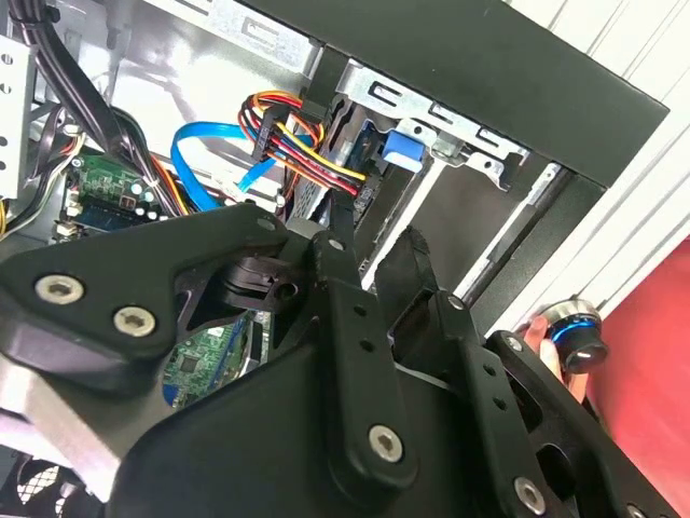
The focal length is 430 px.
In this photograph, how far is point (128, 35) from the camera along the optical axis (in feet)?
0.754

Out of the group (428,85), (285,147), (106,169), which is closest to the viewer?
(428,85)

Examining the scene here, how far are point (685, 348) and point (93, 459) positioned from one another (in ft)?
2.066

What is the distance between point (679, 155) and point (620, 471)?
0.400m

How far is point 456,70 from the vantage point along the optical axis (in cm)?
14.8

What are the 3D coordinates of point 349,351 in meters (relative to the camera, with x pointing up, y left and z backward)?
(-0.017, -0.001, -0.077)

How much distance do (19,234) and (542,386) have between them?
1.293ft

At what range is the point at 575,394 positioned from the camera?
0.467m

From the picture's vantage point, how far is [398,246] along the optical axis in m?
0.149

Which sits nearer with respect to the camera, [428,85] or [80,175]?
[428,85]

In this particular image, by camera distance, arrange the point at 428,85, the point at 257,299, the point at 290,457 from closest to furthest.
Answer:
the point at 290,457
the point at 257,299
the point at 428,85

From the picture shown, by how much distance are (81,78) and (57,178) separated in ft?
0.567

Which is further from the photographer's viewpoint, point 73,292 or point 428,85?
point 428,85

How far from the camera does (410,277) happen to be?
0.131 m

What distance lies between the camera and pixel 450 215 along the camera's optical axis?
10.98 inches

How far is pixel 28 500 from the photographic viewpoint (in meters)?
0.320

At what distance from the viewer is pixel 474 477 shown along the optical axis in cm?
7.0

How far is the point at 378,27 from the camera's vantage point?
0.139 metres

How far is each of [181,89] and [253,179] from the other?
0.097 m

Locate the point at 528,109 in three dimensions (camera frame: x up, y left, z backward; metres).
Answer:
(0.055, -0.069, -0.157)

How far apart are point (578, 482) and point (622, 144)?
0.139 m

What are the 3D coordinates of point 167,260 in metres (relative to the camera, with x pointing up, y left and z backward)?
(-0.001, 0.033, -0.080)
